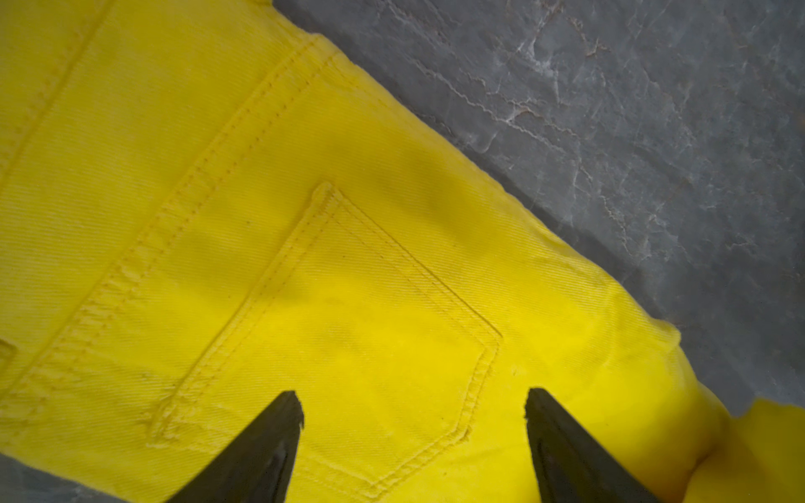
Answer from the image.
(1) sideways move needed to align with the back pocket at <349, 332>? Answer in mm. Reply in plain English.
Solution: Roughly 27 mm left for the back pocket at <349, 332>.
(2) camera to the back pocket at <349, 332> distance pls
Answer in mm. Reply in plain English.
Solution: Roughly 137 mm from the viewpoint.
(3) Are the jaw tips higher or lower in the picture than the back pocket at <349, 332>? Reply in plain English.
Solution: In the picture, the jaw tips appear lower than the back pocket at <349, 332>.
